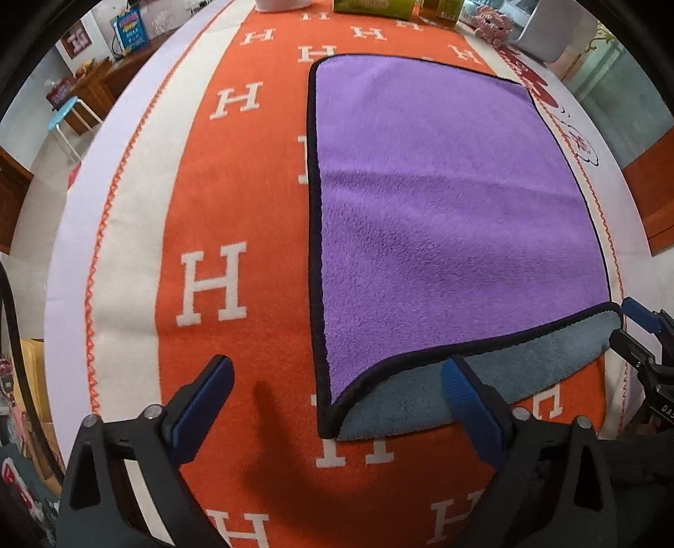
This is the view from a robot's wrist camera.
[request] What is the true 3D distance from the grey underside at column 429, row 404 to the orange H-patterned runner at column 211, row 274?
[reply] About 14 cm apart.
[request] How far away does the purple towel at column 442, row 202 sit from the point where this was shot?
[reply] Looks like 16 cm.
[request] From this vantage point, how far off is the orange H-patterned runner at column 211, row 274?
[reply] Around 14 cm.
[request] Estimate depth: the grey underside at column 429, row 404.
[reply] 12 cm or so.
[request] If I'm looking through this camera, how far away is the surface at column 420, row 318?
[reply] Around 14 cm.
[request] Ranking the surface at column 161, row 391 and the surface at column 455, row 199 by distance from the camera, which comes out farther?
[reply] The surface at column 455, row 199 is further away.
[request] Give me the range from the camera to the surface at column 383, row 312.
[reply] 14 cm, roughly.
